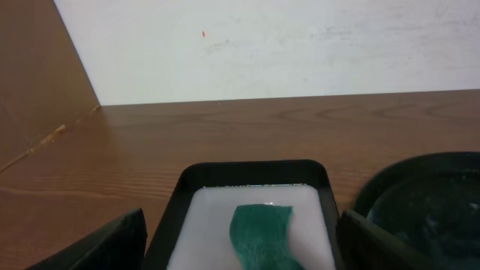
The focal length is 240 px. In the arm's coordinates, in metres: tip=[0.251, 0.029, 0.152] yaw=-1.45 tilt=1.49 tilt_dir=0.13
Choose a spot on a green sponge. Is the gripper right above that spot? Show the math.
Green sponge: at (259, 225)
Going straight down, the gripper lands: below the picture
Error right in the picture ~ 0.004 m
Error up in the picture ~ 0.105 m
Picture right, in the arm's axes = (cos(yaw), sin(yaw)) = (cos(-1.45), sin(-1.45)) = (0.121, -0.993)
Picture up, in the arm's axes = (-sin(yaw), cos(yaw)) = (0.993, 0.121)
Move = error right * picture right + error up * picture up = 0.004 * (0.121, -0.993) + 0.105 * (0.993, 0.121) = (0.105, 0.009) m
Target = tip + move = (0.251, 0.029) + (0.105, 0.009) = (0.356, 0.038) m
Distance to move = sqrt(0.105**2 + 0.009**2) = 0.105 m
Lined up (within 0.02 m)? 0.105 >= 0.02, so no
